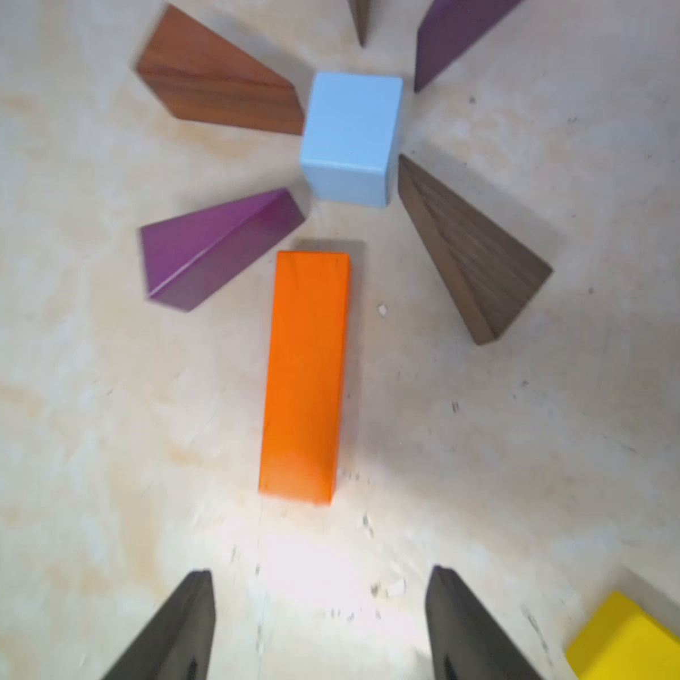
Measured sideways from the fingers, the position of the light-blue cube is 0.7 cm right.
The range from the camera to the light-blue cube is 12.3 cm.
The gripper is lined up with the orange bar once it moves 0.8 cm left and 2.2 cm up.
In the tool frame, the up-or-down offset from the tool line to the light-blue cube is 9.3 cm up.
